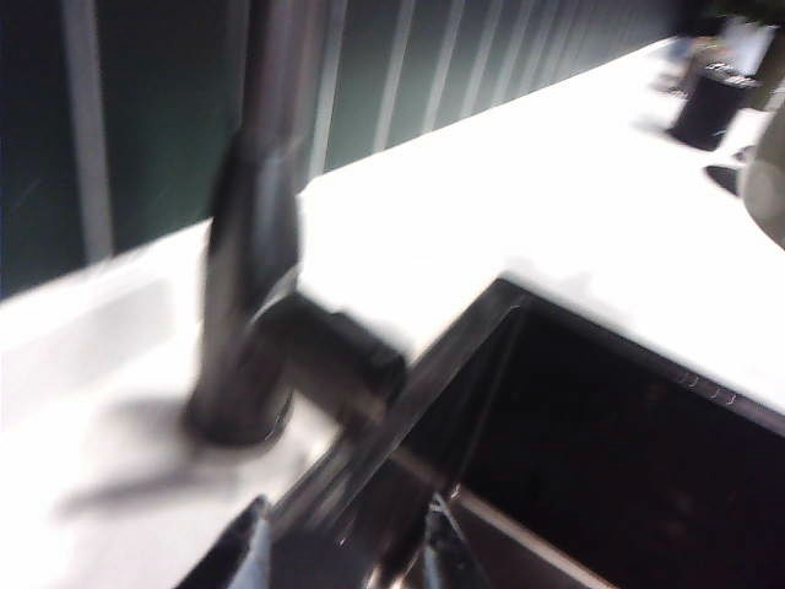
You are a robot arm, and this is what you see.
Query: What's the distance from my viewpoint to the small black container located at (720,91)?
Result: approx. 77.7 centimeters
Query: Compared to 3.5 centimeters, is the small black container located at (720,91) wider? (yes/no)
Result: yes
